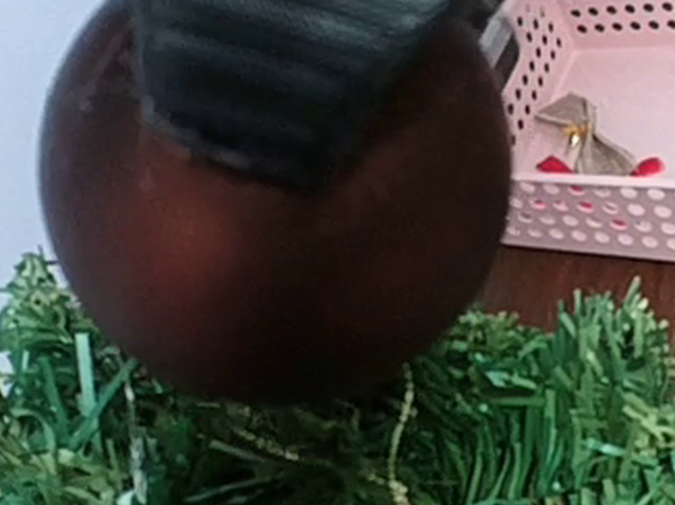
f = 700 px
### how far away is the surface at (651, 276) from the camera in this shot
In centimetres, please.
Depth: 36.8 centimetres.

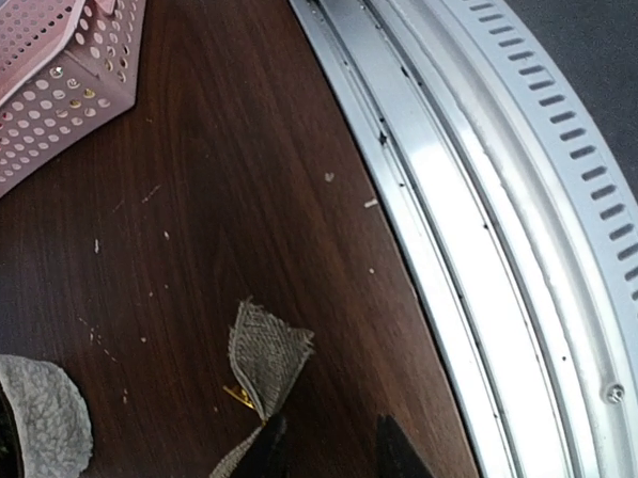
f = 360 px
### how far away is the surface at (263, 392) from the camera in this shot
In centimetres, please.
Depth: 15.8 centimetres.

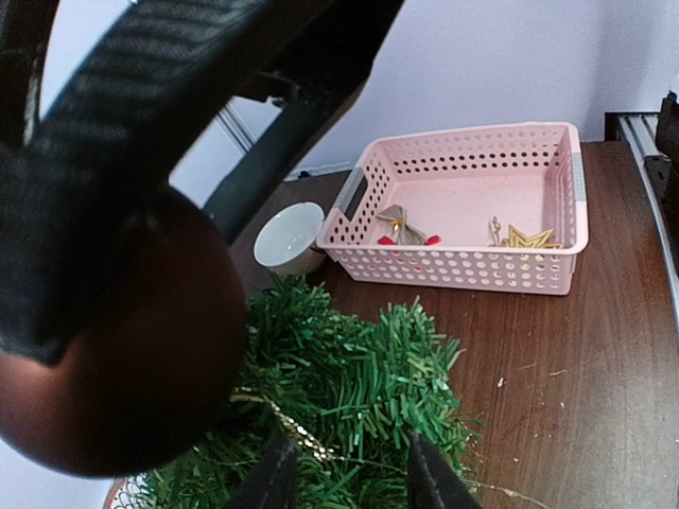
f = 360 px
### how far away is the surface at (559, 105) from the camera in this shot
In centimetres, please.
Depth: 45.7 centimetres.

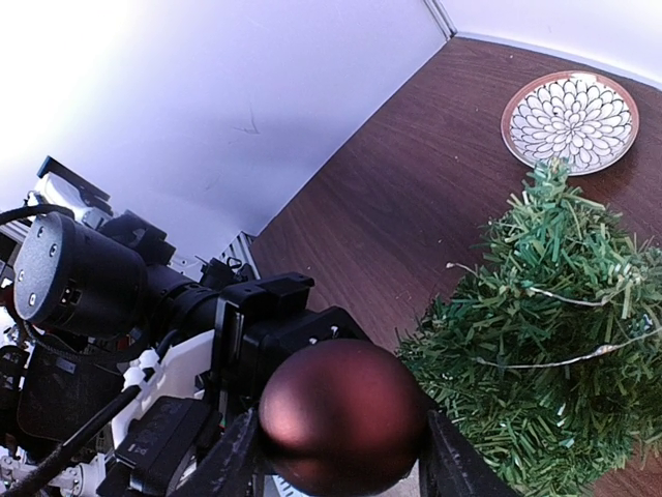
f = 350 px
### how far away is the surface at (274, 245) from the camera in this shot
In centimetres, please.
Depth: 72.9 centimetres.

